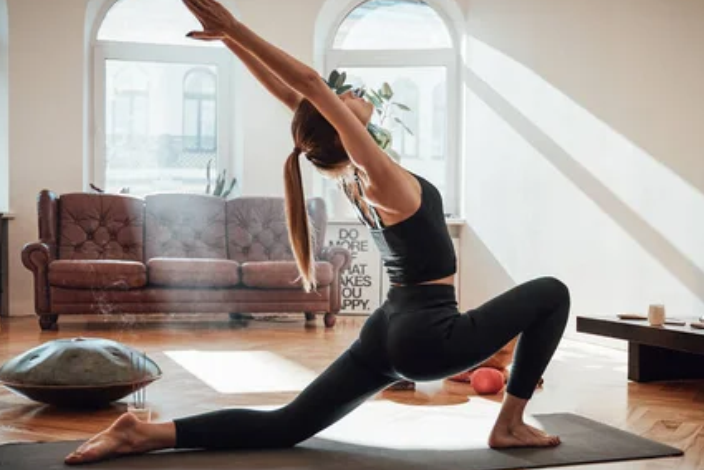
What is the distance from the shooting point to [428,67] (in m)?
7.59

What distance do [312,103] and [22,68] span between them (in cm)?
553

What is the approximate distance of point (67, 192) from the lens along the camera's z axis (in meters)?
6.84

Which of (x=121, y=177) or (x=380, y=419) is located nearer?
(x=380, y=419)

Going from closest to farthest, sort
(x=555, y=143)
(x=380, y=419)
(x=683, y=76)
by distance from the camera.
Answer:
(x=380, y=419) → (x=683, y=76) → (x=555, y=143)

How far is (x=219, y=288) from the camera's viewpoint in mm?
6126

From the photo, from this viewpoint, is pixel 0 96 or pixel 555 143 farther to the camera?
pixel 0 96

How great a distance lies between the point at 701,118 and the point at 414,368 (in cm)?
304

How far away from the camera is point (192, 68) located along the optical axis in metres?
7.60

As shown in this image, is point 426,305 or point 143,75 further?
point 143,75

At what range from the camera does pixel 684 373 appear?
159 inches

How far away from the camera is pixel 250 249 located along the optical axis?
6.72 m

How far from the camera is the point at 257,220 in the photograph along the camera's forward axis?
6.78m

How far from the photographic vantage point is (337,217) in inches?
299

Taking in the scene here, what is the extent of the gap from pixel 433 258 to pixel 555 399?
4.90 ft

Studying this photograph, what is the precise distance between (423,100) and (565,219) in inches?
90.4

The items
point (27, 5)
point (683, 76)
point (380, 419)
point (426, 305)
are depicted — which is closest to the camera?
point (426, 305)

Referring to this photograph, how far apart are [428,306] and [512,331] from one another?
24 centimetres

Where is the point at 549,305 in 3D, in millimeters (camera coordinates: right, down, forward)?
(514, 184, 2316)

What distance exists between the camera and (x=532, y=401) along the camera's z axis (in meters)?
3.40

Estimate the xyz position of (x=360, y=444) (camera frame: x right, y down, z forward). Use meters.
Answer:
(0.02, 0.61, 2.57)

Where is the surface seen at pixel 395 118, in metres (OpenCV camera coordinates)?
(0.37, -0.99, 7.60)

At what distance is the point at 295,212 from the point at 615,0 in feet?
12.6
